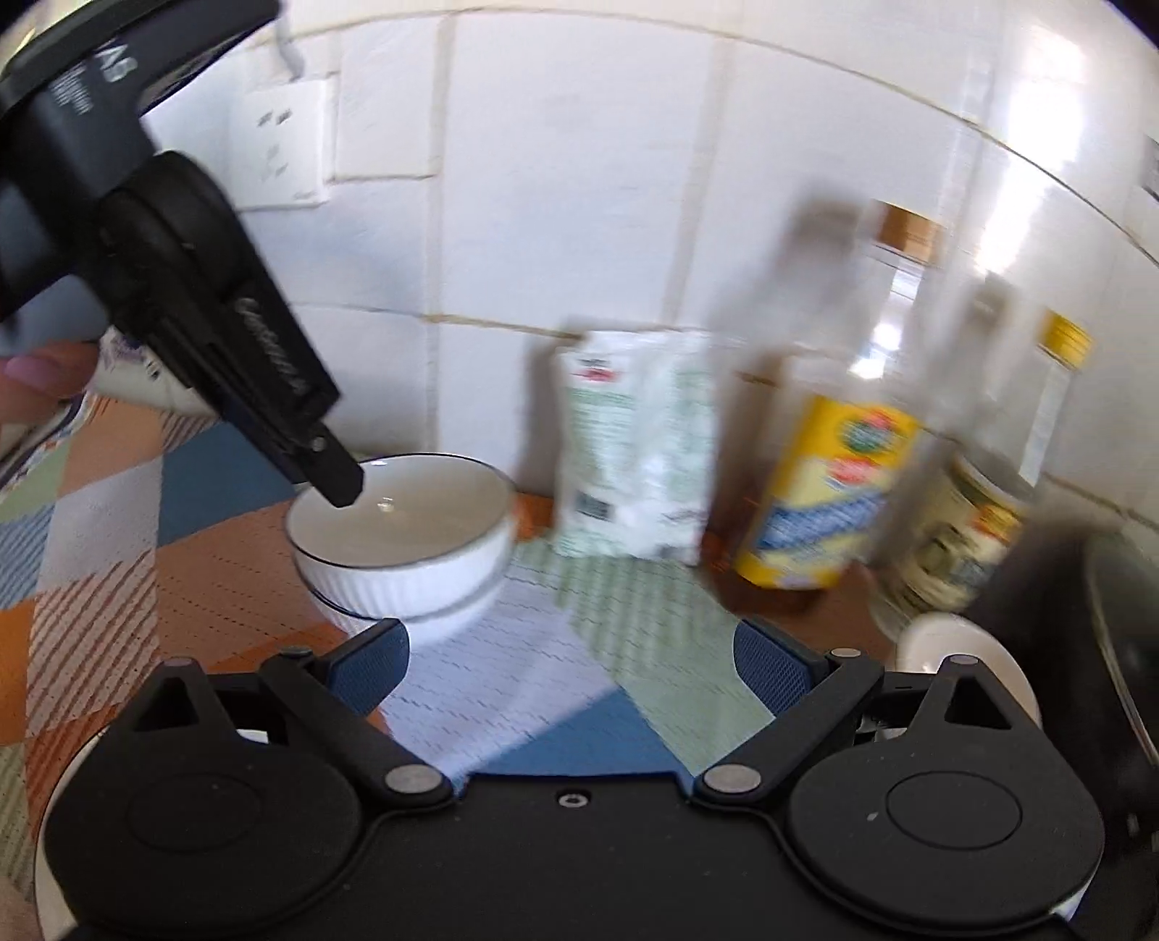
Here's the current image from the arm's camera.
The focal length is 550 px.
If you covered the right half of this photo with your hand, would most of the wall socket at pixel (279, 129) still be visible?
yes
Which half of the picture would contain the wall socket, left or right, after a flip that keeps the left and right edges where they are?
left
